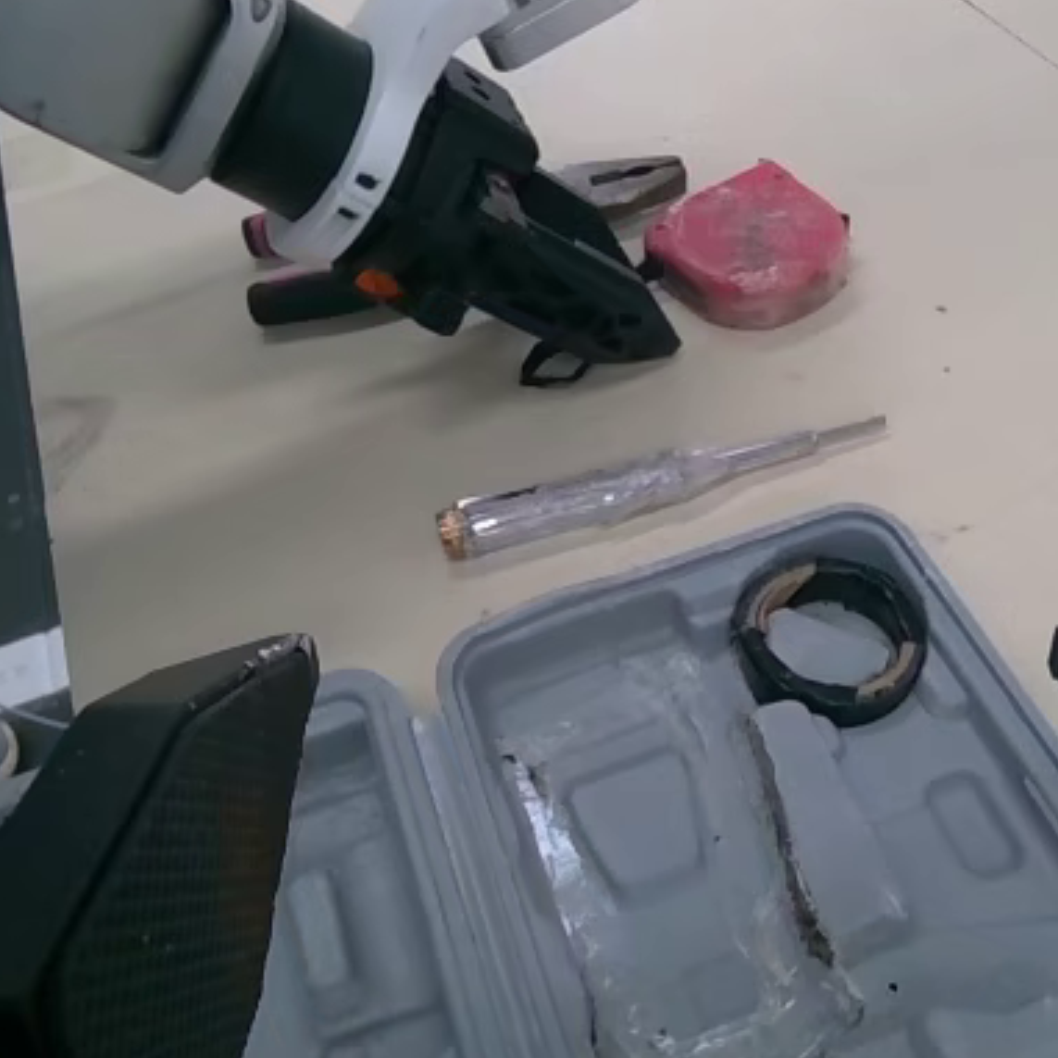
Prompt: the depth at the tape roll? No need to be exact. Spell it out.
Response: twenty-six centimetres

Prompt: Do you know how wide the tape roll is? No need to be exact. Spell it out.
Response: five centimetres

